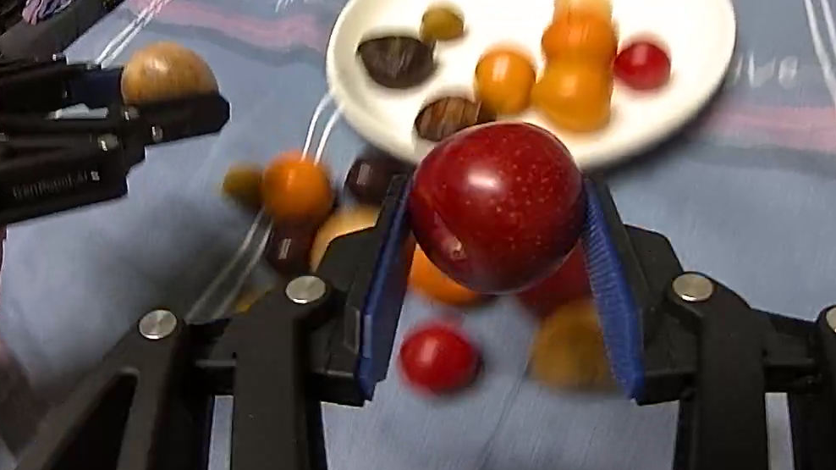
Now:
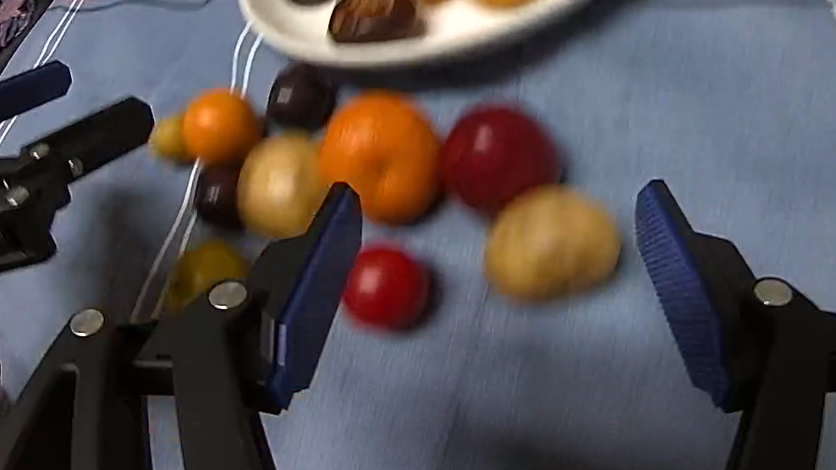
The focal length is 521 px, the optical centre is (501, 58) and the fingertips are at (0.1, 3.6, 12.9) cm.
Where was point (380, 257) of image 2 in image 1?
[436, 334]
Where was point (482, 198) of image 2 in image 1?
[534, 298]
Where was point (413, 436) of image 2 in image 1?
out of view
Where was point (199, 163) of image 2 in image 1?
[268, 212]
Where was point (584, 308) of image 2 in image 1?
[604, 401]
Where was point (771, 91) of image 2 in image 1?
[785, 242]
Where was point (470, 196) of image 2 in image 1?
[524, 293]
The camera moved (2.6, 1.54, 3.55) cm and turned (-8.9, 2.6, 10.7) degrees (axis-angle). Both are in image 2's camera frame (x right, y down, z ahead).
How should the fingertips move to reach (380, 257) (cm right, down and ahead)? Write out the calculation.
Match in image 1: (436, 334)
Lens distortion: too large to triangulate
Estimated depth ≈ 15.4 cm
Right of the camera ≈ -3.9 cm
Down from the camera ≈ 6.3 cm
From the fingertips = (right, down, depth) - fingertips = (-3.9, 6.3, 15.4) - (0.1, 3.6, 12.9) = (-4.0, 2.7, 2.5) cm
If I closed now, would that point be between the fingertips? no
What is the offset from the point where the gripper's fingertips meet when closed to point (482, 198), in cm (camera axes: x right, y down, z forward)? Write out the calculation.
Match in image 1: (534, 298)
Lens distortion: too large to triangulate
Estimated depth ≈ 16.3 cm
Right of the camera = (x - centre x) × depth / focal length = (482 - 501) × 16.3 / 521 = -0.6 cm
Down from the camera = (y - centre y) × depth / focal length = (198 - 58) × 16.3 / 521 = 4.4 cm
From the fingertips = (right, down, depth) - fingertips = (-0.6, 4.4, 16.3) - (0.1, 3.6, 12.9) = (-0.7, 0.8, 3.4) cm
If I closed now, would that point be between the fingertips? no
